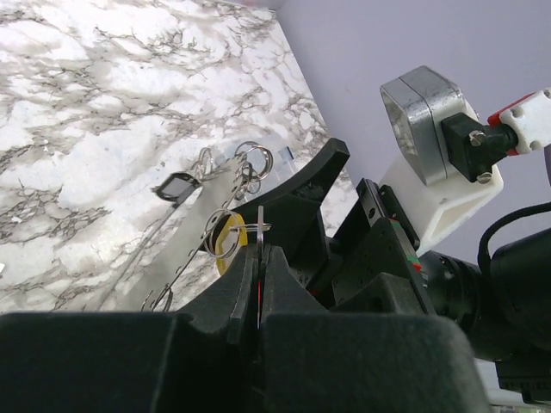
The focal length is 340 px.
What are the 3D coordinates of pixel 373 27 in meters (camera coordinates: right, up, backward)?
(0.200, 0.386, -0.707)

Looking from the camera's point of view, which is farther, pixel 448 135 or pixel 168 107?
pixel 168 107

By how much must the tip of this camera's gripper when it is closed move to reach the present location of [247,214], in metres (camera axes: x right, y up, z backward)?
(-0.013, 0.016, -0.064)

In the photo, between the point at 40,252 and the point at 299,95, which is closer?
the point at 40,252

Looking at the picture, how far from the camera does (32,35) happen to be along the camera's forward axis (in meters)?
0.400

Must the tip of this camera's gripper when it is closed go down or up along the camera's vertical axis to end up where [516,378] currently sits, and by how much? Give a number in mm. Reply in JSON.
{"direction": "down", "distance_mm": 82}

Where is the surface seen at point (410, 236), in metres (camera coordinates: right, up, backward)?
(0.060, -0.012, -0.152)

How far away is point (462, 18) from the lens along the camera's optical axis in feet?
2.014

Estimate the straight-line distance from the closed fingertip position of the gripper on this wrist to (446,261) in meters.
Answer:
0.111

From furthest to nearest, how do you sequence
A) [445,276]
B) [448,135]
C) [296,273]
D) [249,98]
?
1. [249,98]
2. [296,273]
3. [445,276]
4. [448,135]

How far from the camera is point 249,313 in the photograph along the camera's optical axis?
7.8cm

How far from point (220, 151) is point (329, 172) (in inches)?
14.74

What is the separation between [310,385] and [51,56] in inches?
20.23

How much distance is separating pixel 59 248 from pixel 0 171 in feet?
0.314

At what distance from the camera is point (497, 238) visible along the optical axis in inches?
27.44

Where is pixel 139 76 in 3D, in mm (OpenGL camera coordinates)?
(-202, 196, -488)

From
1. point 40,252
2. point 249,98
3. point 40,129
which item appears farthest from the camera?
point 249,98

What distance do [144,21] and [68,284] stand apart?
0.412m

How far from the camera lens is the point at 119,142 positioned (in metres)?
0.437

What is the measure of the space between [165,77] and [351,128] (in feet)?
1.471

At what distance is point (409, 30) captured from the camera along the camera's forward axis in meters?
0.670

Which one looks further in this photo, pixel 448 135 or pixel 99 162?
pixel 99 162

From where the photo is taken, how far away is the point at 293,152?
27.18 inches

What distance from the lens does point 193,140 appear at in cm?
52.2

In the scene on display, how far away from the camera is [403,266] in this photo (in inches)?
5.20

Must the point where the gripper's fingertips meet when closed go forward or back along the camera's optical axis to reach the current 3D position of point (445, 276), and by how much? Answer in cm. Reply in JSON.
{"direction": "forward", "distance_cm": 3.2}

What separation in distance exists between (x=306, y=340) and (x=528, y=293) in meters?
0.174
